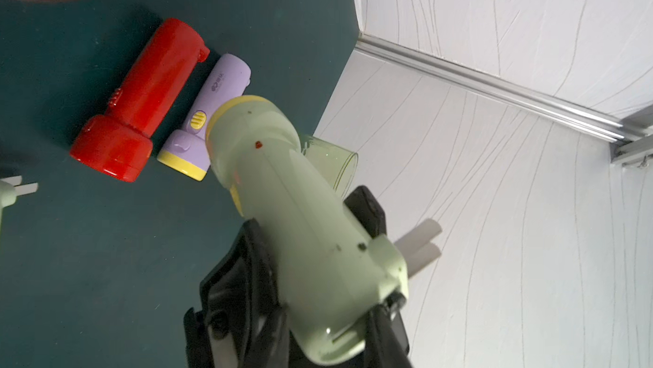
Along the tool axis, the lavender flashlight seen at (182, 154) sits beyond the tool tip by 18.8 centimetres.
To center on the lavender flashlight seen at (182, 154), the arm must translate left.
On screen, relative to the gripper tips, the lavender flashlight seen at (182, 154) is higher.
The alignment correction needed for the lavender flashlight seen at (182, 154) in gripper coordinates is 13.2 centimetres to the left and 4.6 centimetres down.
